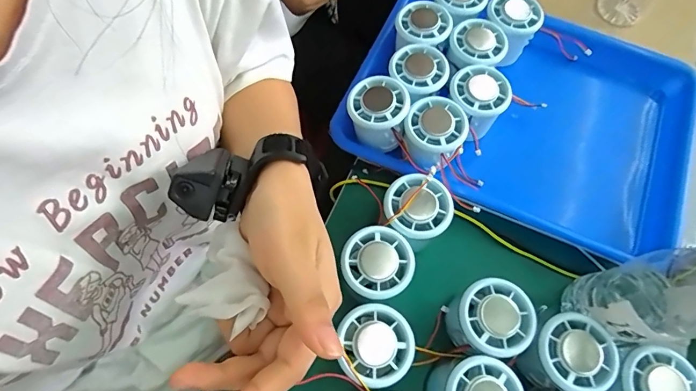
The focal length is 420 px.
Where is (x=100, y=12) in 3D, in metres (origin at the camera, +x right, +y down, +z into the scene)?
(-0.130, -0.096, 0.220)

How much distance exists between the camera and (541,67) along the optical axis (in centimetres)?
52.3

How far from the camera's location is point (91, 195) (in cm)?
24.7

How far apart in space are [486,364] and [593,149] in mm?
385

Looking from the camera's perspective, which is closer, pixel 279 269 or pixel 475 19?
pixel 279 269

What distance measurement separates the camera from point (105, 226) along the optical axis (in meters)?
0.263

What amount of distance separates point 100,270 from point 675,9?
664 mm

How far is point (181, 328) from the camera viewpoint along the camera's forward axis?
16.69 inches

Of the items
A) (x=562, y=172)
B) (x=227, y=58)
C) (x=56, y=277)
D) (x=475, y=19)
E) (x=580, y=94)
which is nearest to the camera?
(x=56, y=277)

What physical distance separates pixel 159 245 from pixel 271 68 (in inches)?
7.18

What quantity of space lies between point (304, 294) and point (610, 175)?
19.83 inches

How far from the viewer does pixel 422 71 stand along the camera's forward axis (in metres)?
0.401

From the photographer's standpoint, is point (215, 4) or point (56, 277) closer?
point (56, 277)

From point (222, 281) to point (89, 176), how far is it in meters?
0.098

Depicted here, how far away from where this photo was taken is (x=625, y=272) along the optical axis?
348mm

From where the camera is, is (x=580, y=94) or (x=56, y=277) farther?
(x=580, y=94)

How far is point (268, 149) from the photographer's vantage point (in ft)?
0.888

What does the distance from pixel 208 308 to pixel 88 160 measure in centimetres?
10.8

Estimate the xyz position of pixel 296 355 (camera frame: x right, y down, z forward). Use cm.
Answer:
(-2.6, 8.0, 21.0)

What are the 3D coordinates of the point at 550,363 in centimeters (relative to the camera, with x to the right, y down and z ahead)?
(14.8, 12.3, 30.6)

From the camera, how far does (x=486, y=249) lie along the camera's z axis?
1.311 ft

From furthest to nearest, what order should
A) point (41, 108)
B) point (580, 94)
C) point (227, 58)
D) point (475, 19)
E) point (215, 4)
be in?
point (580, 94) > point (475, 19) > point (227, 58) > point (215, 4) > point (41, 108)

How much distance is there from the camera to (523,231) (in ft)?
1.328
